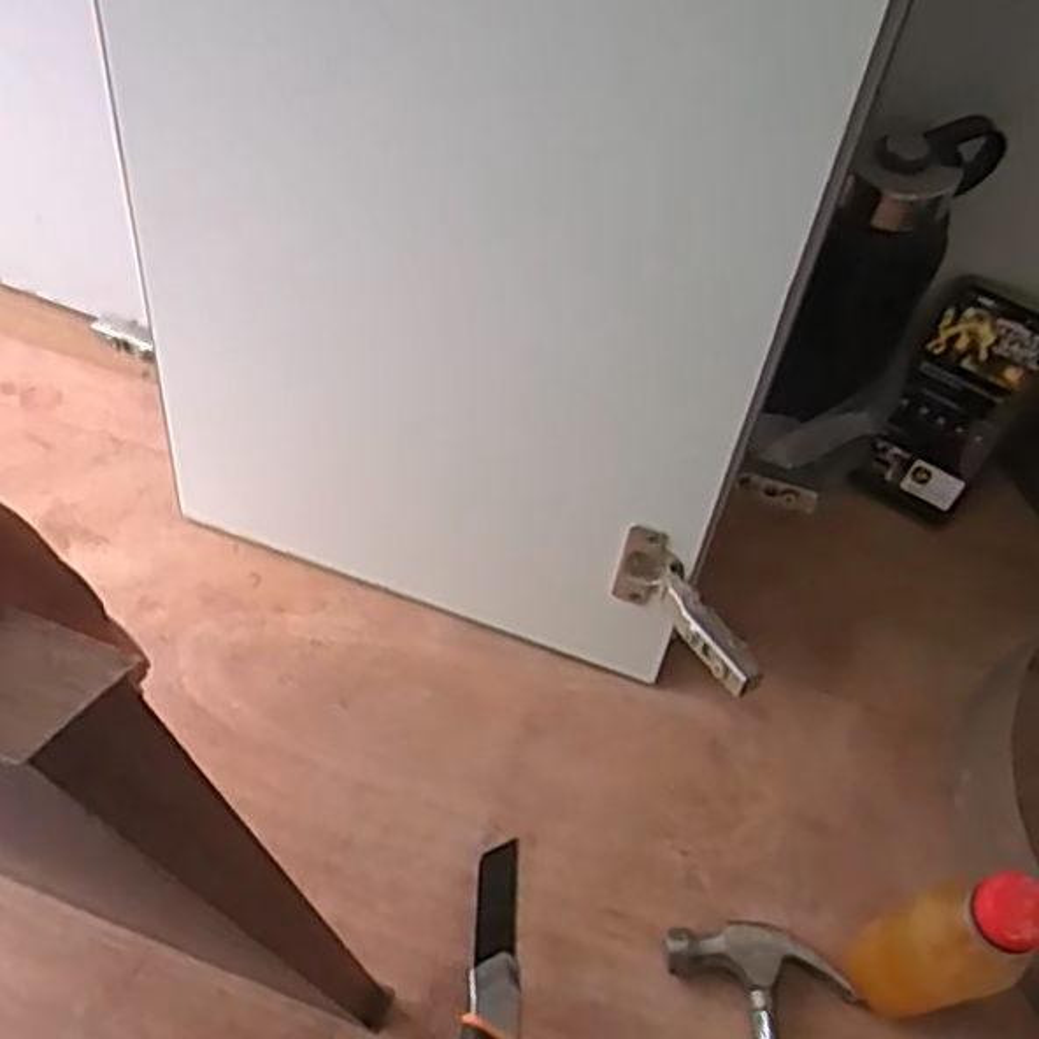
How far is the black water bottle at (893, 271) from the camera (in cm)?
59.0
